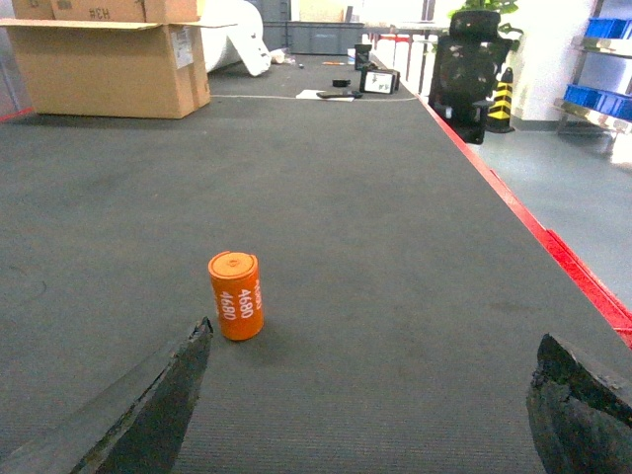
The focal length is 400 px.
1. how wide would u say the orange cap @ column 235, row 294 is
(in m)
It's about 0.044 metres across.
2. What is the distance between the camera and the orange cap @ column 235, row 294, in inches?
Close to 14.7 inches.
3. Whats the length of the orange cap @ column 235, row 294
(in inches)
I'd say 3.6 inches.
